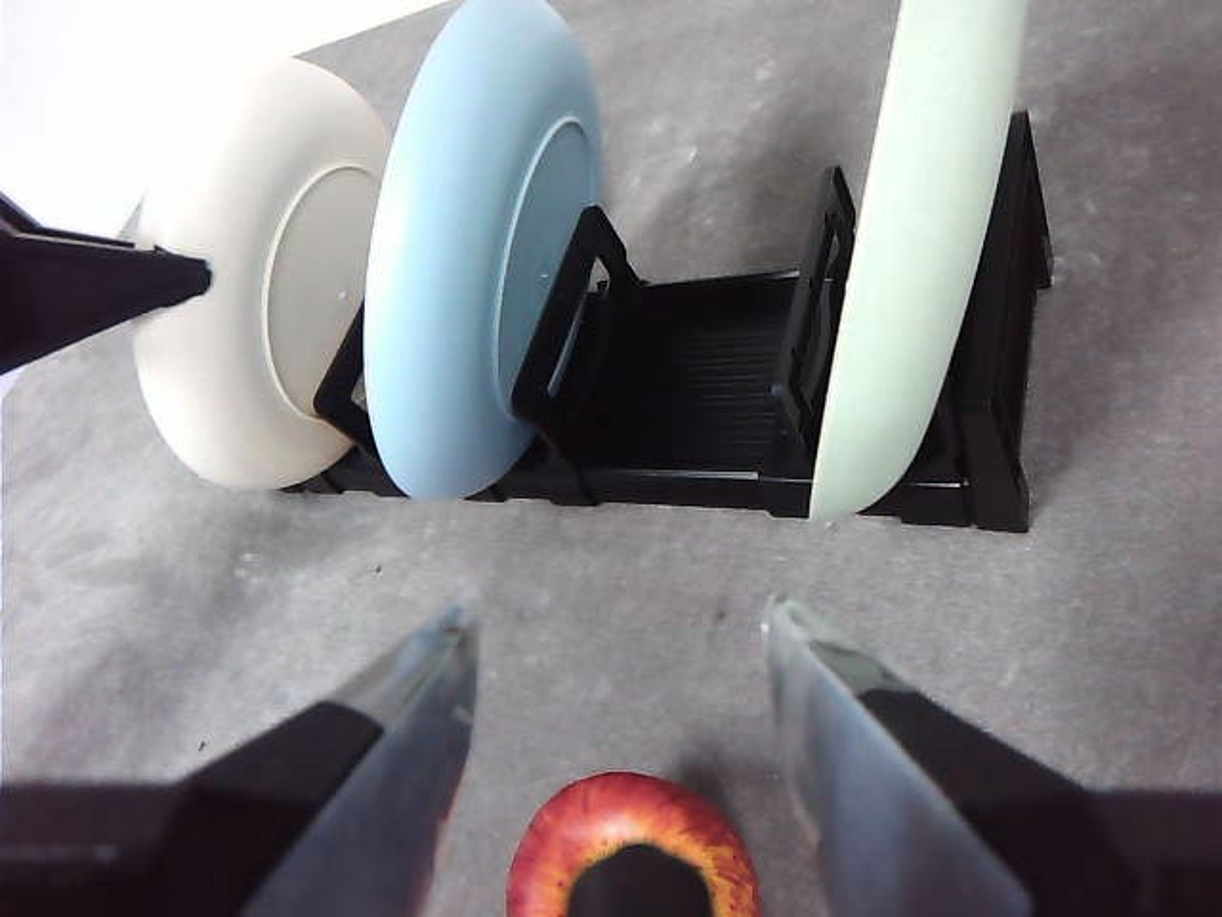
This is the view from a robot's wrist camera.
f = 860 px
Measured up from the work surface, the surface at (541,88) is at 15.2 centimeters.
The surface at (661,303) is 1.5 centimeters above the work surface.
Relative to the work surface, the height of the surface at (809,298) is 6.5 centimeters.
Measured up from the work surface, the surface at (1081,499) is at 0.0 centimeters.
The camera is 29.3 centimeters above the work surface.
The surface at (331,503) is 0.0 centimeters above the work surface.
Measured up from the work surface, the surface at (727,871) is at 4.4 centimeters.
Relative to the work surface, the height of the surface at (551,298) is 7.7 centimeters.
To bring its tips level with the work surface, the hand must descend 18.1 centimeters.
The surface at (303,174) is 14.2 centimeters above the work surface.
